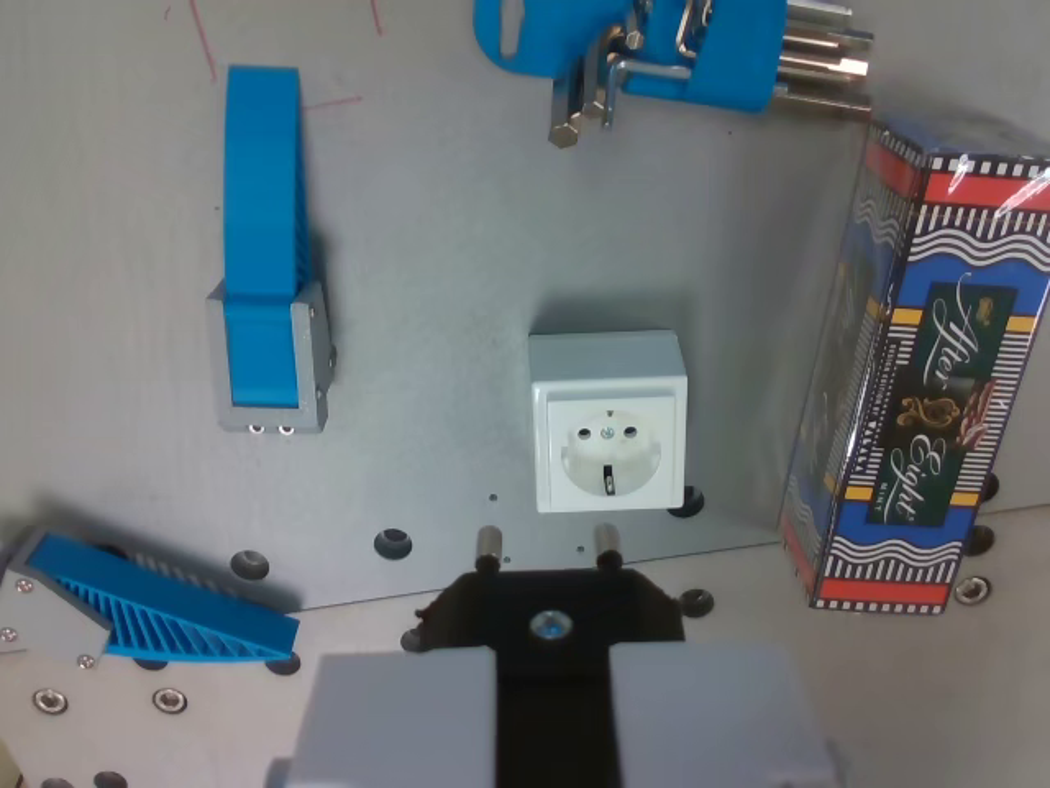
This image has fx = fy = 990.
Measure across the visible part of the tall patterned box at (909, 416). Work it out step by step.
Actual size ~ 20.1 cm
Opposite edges: (864, 609), (979, 119)
Size in pixels = sqrt((979 - 864)**2 + (609 - 119)**2) = 503 px
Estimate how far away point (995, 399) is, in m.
0.376
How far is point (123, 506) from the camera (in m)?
0.460
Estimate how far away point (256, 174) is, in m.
0.373
